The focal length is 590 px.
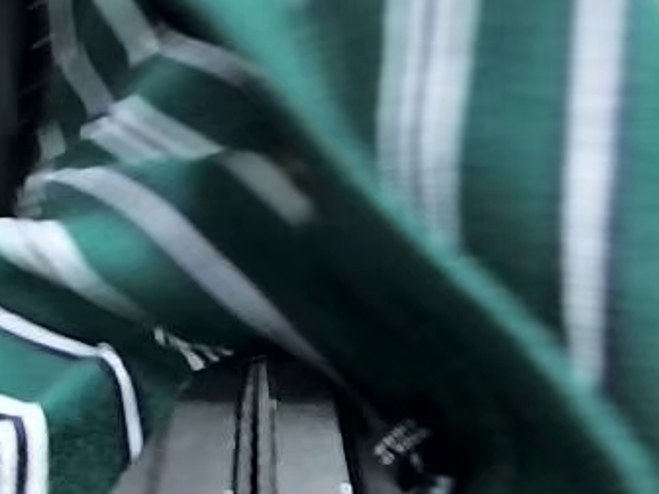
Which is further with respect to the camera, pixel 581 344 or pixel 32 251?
pixel 32 251

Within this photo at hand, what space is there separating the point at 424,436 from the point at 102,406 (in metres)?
0.049

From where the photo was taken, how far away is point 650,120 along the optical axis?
7.3cm

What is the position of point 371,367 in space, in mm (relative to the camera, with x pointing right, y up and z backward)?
(6, -17, -84)

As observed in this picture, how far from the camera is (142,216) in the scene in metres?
0.093

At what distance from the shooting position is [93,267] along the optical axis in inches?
3.66

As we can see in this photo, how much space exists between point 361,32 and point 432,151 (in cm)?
2.2

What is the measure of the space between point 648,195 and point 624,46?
0.73 inches

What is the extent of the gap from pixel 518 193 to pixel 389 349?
2.6 cm

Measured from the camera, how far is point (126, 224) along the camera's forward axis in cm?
9.3

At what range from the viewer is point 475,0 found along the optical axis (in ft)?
0.272

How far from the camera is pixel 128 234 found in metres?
0.092

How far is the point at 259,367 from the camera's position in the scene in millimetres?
86

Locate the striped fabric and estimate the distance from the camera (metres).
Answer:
[471, 183], 0.076 metres

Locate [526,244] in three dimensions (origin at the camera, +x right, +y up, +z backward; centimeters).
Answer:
(2.2, 0.0, -7.3)

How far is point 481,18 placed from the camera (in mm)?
82
